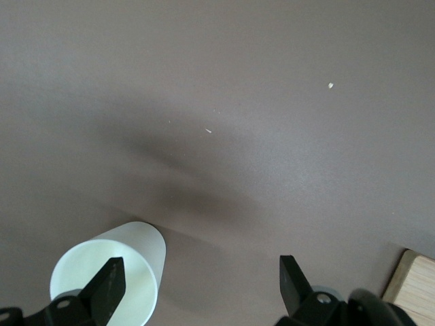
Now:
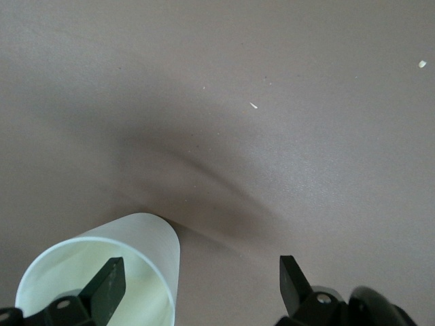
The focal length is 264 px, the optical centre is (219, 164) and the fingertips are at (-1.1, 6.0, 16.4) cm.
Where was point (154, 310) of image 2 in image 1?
[142, 302]
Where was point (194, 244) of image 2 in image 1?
[181, 244]
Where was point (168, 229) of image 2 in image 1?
[156, 234]
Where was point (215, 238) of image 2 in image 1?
[201, 236]
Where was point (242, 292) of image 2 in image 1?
[223, 278]
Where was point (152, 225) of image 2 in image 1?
[143, 231]
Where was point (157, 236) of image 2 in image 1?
[148, 239]
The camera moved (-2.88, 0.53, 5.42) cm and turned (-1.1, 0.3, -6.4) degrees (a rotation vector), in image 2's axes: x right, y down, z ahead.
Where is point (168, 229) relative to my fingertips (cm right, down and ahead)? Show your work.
Match in image 1: (156, 234)
Lens distortion: small
With the camera's turn undone = (156, 234) rotated by (1.1, -0.3, 6.4) degrees = (148, 221)
Shift in x = 148 − 168 = -20 px
Pixels from centre = 148 − 219 = -71 px
Depth = (focal length × move right − pixels from centre × move ahead) / shift = (264 × (-2.88) − (-71) × 5.42) / (-20) = (-760.32 − (-384.82)) / (-20) = -375.5 / (-20) = 18.8 cm
Right of the camera = (x − centre x) × depth / focal length = (168 − 219) × 18.8 / 264 = -3.6 cm
Down from the camera = (y − centre y) × depth / focal length = (229 − 164) × 18.8 / 264 = 4.6 cm
From the fingertips = (right, down, depth) − fingertips = (-3.6, 4.6, 18.8) − (-1.1, 6.0, 16.4) = (-2.5, -1.4, 2.4) cm
Between the fingers? no
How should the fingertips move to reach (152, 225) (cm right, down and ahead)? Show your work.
Match in image 1: (143, 231)
Lens distortion: small
With the camera's turn undone = (143, 231) rotated by (1.1, -0.3, 6.4) degrees = (135, 217)
Shift in x = 135 − 152 = -17 px
Pixels from centre = 135 − 219 = -84 px
Depth = (focal length × move right − pixels from centre × move ahead) / shift = (264 × (-2.88) − (-84) × 5.42) / (-17) = (-760.32 − (-455.28)) / (-17) = -305.04 / (-17) = 17.9 cm
Right of the camera = (x − centre x) × depth / focal length = (152 − 219) × 17.9 / 264 = -4.5 cm
Down from the camera = (y − centre y) × depth / focal length = (225 − 164) × 17.9 / 264 = 4.1 cm
From the fingertips = (right, down, depth) − fingertips = (-4.5, 4.1, 17.9) − (-1.1, 6.0, 16.4) = (-3.4, -1.9, 1.5) cm
Between the fingers? no
